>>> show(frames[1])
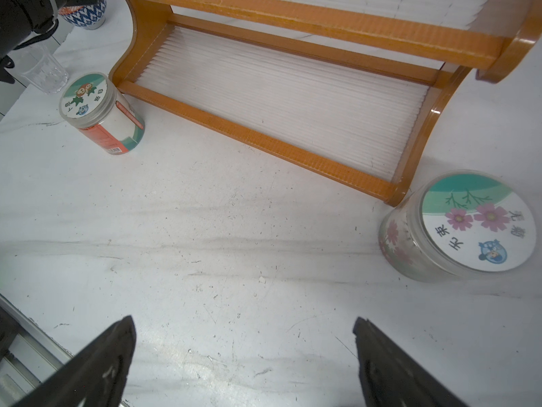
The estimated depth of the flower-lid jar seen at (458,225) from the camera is 20.3 cm.
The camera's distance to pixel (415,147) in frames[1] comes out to 28.1 cm.
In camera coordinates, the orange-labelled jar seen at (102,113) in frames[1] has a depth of 29.4 cm.
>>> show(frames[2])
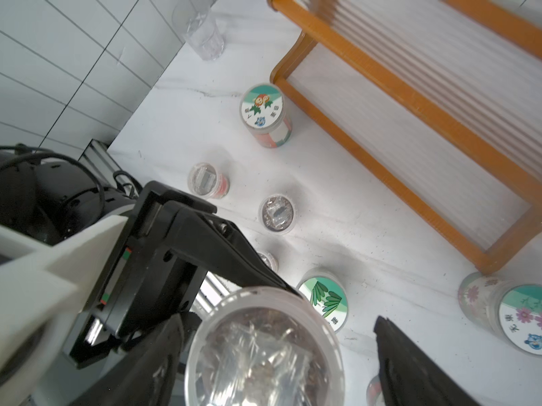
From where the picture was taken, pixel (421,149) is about 40.4 cm away.
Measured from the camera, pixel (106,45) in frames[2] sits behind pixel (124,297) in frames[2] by 39.0 cm.
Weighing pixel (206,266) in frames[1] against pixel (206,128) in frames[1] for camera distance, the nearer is pixel (206,266) in frames[1].
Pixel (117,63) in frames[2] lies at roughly 54.4 cm from the camera.
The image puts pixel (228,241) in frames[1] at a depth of 29.9 cm.
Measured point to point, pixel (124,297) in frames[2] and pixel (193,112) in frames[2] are 49.5 cm apart.
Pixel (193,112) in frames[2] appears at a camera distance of 53.7 cm.
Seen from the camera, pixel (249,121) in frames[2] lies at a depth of 40.2 cm.
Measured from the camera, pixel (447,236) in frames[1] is 20.0 cm away.
